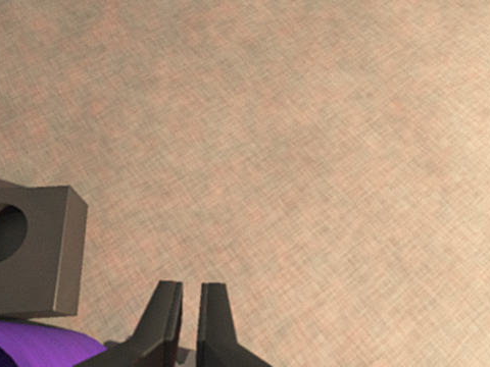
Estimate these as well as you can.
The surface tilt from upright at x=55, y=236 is 90 deg.
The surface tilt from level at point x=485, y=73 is 0 deg.
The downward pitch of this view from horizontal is 65 deg.
